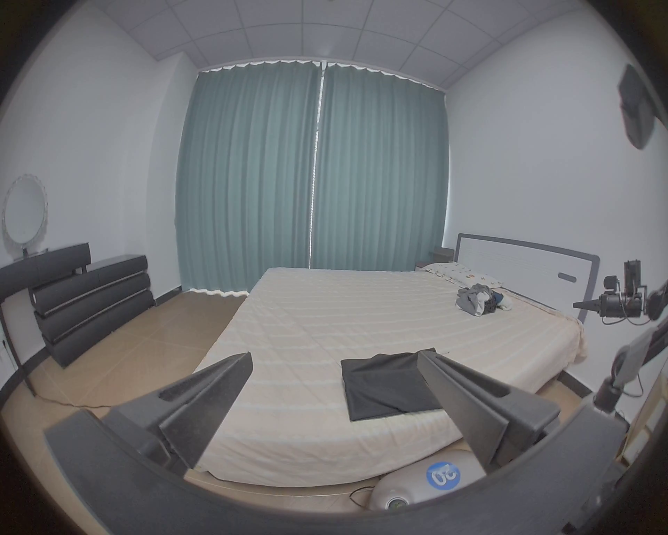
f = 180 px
Which lies at the greater depth: point (491, 310) or point (468, 237)?

point (468, 237)

What's the depth of point (275, 128) in this frame (m)? Roughly is fine. Just the number.

1.6

Determine whether point (239, 154) is positioned farther from the camera than point (353, 310). Answer yes or no.

Yes

